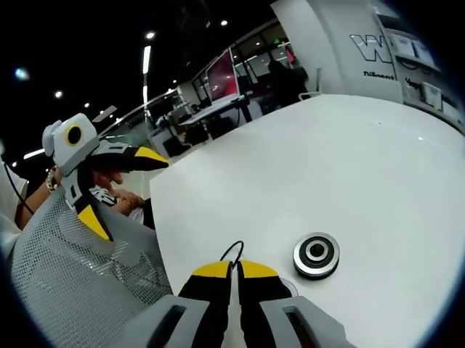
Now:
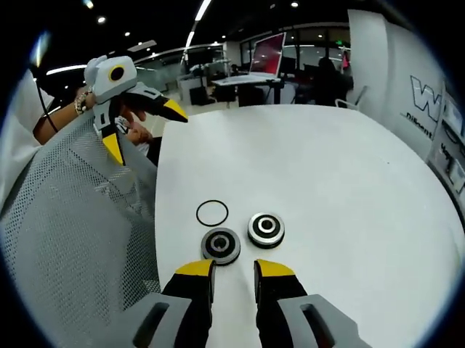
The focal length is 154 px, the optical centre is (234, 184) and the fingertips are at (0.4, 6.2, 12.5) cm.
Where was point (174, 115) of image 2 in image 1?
[150, 163]
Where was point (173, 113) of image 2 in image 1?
[148, 161]
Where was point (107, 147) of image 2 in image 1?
[86, 223]
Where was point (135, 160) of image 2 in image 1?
[127, 231]
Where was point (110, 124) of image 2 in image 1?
[83, 195]
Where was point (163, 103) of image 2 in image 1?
[134, 153]
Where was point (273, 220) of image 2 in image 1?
[323, 242]
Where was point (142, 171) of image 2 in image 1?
[140, 240]
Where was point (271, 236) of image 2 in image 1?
[326, 263]
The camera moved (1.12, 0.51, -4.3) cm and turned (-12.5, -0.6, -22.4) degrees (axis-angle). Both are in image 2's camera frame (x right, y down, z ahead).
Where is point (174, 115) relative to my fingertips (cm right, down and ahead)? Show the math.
Match in image 1: (150, 163)
Lens distortion: too large to triangulate
Estimated depth ≈ 20.2 cm
Right of the camera ≈ -9.1 cm
Down from the camera ≈ -10.4 cm
From the fingertips = (right, down, depth) - fingertips = (-9.1, -10.4, 20.2) - (0.4, 6.2, 12.5) = (-9.5, -16.6, 7.7) cm
Would the fingertips close on that exact spot? no
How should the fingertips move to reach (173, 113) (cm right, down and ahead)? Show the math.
Match in image 1: (148, 161)
Lens distortion: too large to triangulate
Estimated depth ≈ 19.9 cm
Right of the camera ≈ -9.2 cm
Down from the camera ≈ -10.6 cm
From the fingertips = (right, down, depth) - fingertips = (-9.2, -10.6, 19.9) - (0.4, 6.2, 12.5) = (-9.6, -16.8, 7.4) cm
Would the fingertips close on that exact spot? no
